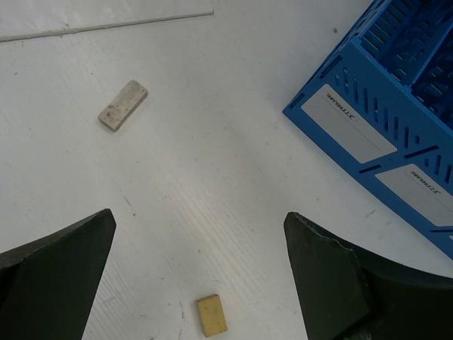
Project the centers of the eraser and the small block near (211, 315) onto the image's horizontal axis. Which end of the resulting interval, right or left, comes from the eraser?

left

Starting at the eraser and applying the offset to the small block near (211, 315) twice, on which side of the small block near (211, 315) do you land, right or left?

right

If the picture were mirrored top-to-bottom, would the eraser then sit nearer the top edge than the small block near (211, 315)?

no

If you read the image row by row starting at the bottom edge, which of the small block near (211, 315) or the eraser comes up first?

the small block

